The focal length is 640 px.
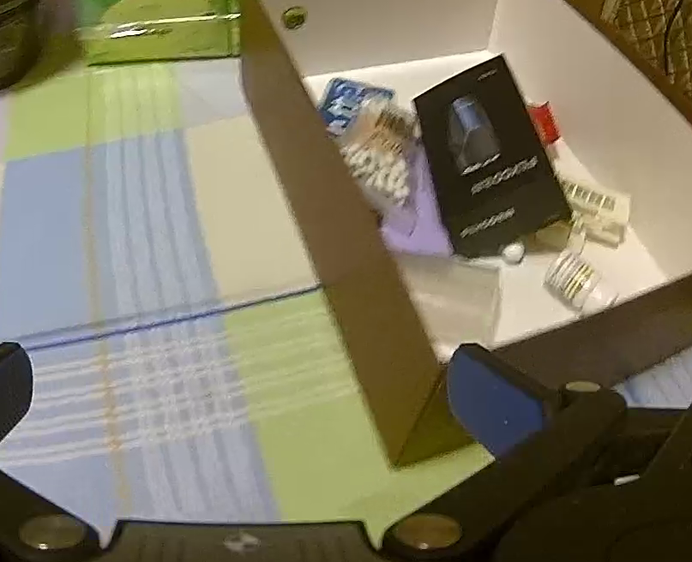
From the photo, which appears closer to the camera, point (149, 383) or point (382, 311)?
point (382, 311)

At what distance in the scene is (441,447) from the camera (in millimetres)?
330

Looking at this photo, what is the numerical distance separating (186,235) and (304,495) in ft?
0.639

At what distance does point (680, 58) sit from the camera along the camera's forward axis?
2.552ft

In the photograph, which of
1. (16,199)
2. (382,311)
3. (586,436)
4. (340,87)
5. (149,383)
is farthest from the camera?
(340,87)

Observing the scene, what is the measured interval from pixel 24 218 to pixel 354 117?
0.248 m

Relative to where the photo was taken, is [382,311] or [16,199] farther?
[16,199]

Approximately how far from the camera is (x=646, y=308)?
0.933ft

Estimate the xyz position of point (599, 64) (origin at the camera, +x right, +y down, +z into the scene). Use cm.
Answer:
(19.8, -15.5, 43.9)

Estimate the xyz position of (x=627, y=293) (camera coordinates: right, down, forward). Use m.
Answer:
(0.198, 0.014, 0.418)

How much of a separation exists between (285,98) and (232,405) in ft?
0.610

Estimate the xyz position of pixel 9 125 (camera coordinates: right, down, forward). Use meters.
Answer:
(-0.277, -0.125, 0.465)

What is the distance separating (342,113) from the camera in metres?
0.456

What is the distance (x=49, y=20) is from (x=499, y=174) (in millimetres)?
475

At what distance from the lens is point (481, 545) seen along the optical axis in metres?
0.063

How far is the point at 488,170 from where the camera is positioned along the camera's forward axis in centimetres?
39.6

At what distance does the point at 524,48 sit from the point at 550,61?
39 mm

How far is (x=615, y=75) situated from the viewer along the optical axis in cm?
42.6

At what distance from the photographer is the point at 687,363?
389mm

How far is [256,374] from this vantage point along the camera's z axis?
0.366m

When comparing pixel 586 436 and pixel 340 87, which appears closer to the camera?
pixel 586 436

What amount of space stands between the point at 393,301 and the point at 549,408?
179 mm

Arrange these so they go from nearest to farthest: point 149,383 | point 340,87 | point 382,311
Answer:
point 382,311
point 149,383
point 340,87
